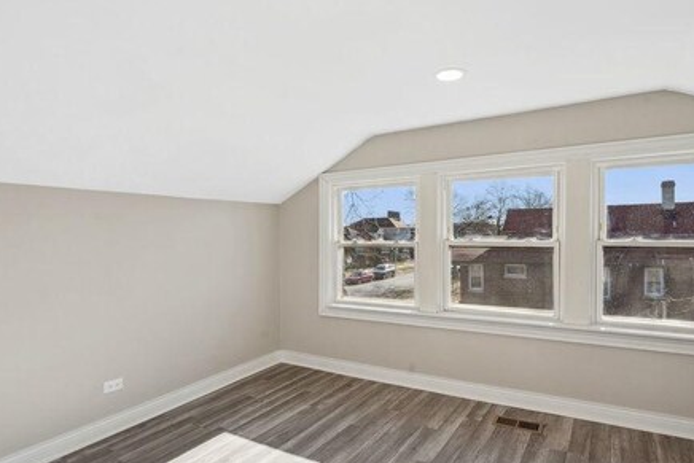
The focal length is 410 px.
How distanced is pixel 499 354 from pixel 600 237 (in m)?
1.26

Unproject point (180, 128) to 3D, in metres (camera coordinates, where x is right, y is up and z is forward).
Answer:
(-1.08, 0.68, 2.76)

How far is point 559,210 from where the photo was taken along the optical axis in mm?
3261

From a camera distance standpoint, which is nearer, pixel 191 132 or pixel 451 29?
pixel 451 29

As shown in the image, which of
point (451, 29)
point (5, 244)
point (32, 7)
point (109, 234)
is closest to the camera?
point (32, 7)

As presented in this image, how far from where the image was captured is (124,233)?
332cm

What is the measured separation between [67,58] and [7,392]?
83.3 inches

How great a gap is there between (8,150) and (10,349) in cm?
125

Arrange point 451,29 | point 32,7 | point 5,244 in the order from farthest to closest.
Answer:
point 5,244 > point 451,29 > point 32,7

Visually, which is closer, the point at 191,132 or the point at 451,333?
the point at 191,132

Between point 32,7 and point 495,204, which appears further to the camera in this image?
point 495,204

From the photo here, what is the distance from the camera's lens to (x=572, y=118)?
10.3 ft

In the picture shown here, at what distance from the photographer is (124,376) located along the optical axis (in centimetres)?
328

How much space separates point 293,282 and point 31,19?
10.9 ft

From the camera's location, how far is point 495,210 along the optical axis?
3593 mm

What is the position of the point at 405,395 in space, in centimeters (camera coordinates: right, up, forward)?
(54, -149, 370)

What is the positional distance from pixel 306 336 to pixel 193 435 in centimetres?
165

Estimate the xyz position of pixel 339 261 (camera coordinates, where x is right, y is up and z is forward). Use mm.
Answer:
(-62, -331, 4495)

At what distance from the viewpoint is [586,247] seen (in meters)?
3.11

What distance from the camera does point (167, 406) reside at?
354 centimetres

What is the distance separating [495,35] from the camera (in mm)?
2095

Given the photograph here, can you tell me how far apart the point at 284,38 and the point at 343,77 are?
0.58 m

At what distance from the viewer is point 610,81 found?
268 cm
